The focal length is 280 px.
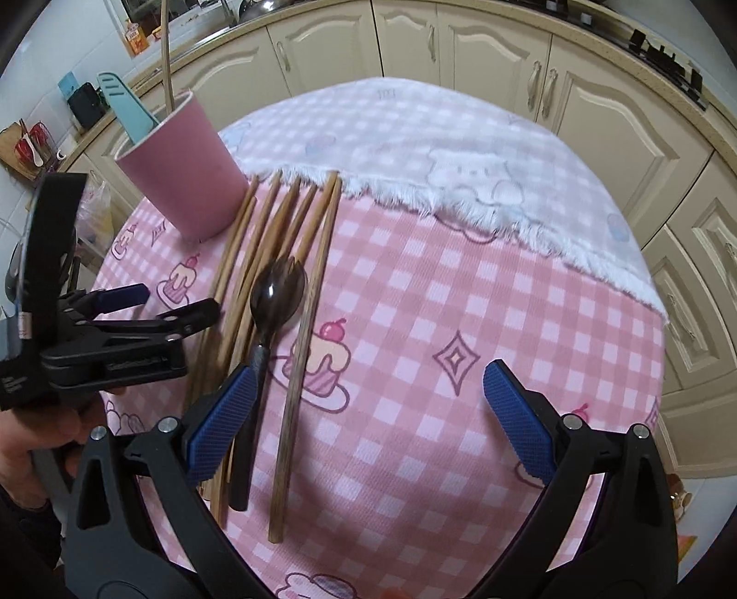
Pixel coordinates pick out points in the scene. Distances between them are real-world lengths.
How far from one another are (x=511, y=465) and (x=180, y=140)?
0.283m

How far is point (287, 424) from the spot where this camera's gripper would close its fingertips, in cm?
6.5

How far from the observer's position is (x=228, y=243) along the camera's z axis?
0.208 m

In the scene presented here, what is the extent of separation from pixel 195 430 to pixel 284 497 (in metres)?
0.095

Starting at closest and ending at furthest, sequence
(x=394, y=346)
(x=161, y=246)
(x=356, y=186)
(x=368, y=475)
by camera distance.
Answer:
(x=368, y=475) < (x=394, y=346) < (x=356, y=186) < (x=161, y=246)

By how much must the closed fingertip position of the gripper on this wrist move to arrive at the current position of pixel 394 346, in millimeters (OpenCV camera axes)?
(12, -2, 25)

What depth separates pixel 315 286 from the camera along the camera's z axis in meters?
0.174

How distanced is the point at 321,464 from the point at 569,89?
0.745m

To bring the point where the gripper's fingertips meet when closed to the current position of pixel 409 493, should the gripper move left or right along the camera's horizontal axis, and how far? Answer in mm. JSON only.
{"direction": "right", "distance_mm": 18}

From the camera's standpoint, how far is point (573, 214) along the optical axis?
6.78 inches

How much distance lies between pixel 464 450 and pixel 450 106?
0.304 metres

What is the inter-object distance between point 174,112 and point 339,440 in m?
0.229

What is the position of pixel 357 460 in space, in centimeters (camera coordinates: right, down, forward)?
(-0.7, 9.2, 12.8)

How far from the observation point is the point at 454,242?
178 mm

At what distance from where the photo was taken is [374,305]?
0.550 feet

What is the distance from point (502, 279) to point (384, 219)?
90 mm

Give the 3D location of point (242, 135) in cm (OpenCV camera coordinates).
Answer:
(-15.9, -18.2, 29.0)

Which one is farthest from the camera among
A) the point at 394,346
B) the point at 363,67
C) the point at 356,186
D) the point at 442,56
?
the point at 363,67

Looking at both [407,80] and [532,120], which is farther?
[532,120]

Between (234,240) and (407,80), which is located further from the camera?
(407,80)

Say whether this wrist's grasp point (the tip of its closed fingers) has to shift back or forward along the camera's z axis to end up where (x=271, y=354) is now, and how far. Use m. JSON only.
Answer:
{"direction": "forward", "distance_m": 0.033}

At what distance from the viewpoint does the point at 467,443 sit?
0.123 m

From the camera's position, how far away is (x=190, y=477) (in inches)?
2.02

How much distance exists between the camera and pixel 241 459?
0.130m

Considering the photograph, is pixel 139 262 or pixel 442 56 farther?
pixel 442 56

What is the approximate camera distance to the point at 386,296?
6.64 inches

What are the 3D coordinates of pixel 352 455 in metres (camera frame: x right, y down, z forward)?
(-0.010, 0.090, 0.130)
